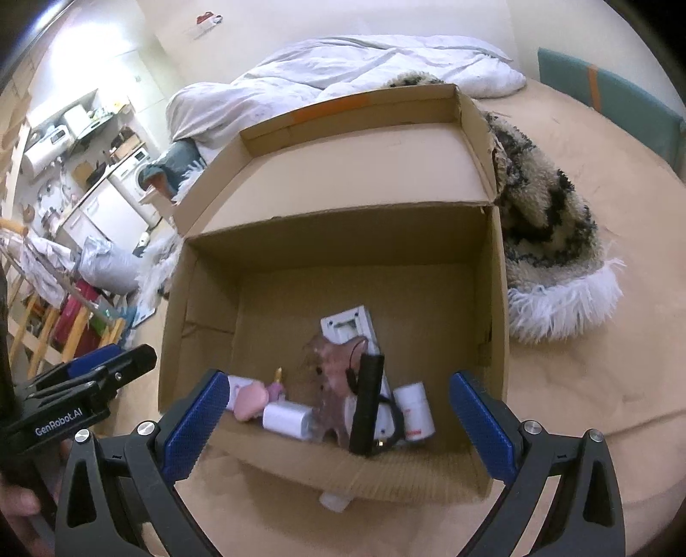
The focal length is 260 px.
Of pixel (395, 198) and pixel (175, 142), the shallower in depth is pixel (395, 198).
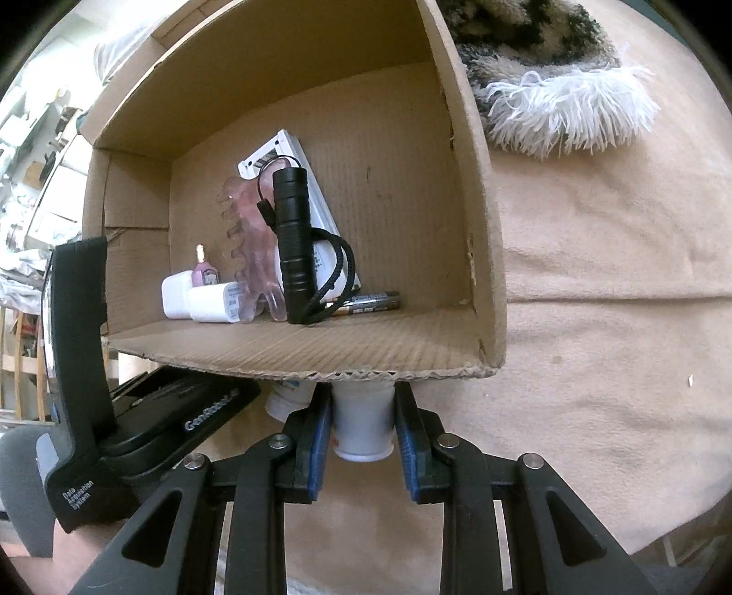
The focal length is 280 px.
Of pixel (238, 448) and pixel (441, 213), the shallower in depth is pixel (441, 213).
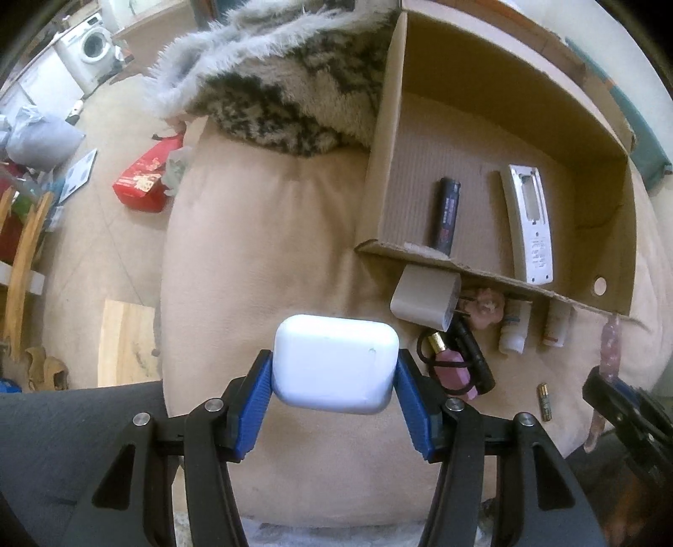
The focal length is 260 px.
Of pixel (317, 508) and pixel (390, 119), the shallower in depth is pixel (390, 119).
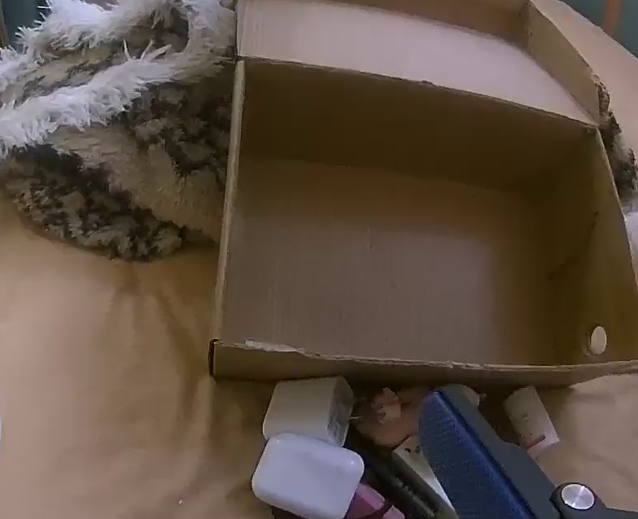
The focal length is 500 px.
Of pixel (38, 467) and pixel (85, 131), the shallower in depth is pixel (38, 467).
